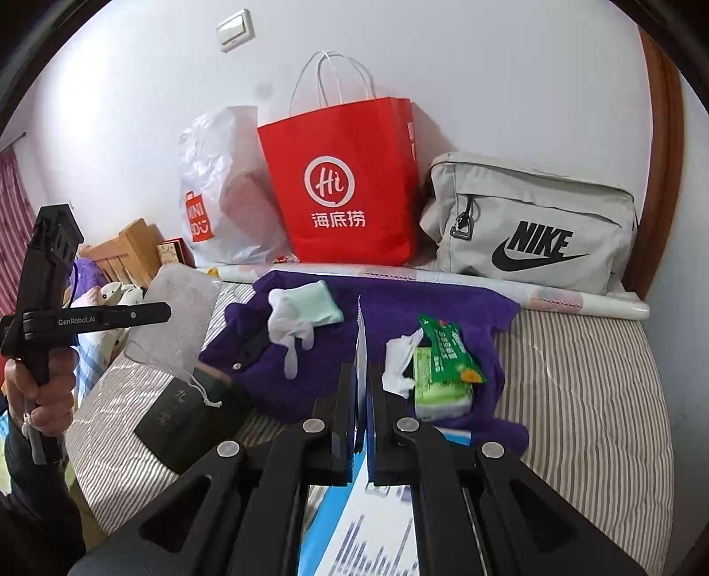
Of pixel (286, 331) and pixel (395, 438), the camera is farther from pixel (286, 331).
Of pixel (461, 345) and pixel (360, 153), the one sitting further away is pixel (360, 153).
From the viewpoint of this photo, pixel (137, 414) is 27.6 cm away.
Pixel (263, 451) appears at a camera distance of 6.4 cm.
